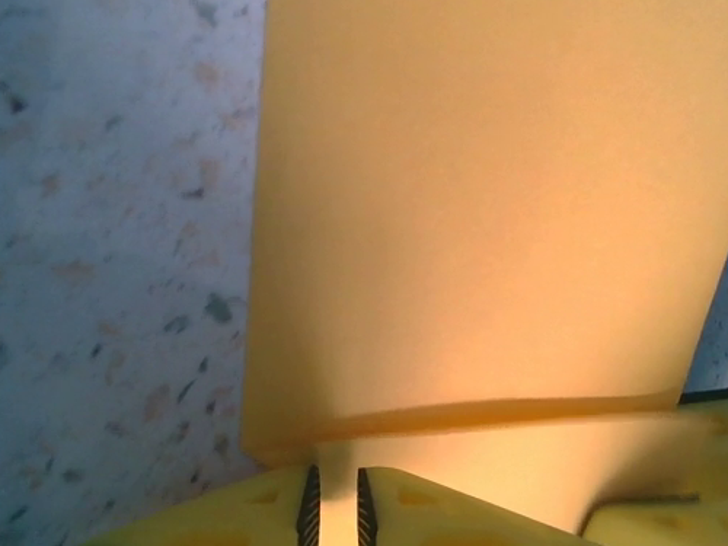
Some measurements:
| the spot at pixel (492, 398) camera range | 109 millimeters |
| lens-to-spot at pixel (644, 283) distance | 125 millimeters |
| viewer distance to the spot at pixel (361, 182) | 80 millimeters |
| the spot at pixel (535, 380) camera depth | 114 millimeters |
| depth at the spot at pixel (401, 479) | 82 millimeters |
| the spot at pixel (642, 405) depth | 133 millimeters |
